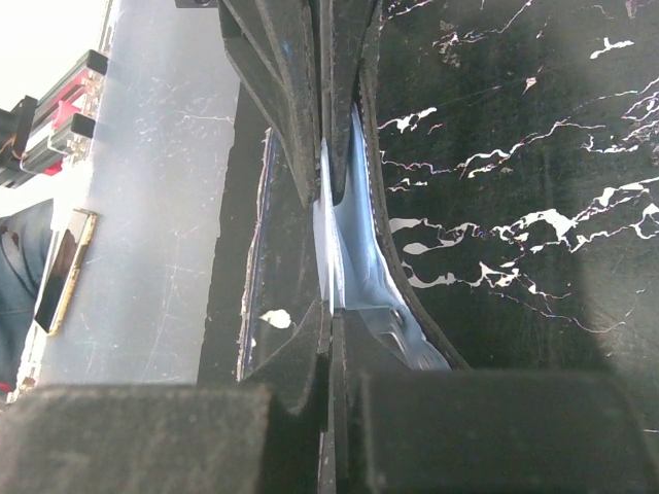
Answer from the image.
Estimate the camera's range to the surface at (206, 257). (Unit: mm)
377mm.
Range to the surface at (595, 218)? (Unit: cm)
18.2cm.
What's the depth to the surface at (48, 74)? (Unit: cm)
98.9cm.
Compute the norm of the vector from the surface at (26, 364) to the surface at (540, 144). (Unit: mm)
716mm.
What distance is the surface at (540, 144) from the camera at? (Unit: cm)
20.6cm.
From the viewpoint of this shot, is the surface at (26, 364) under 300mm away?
No.
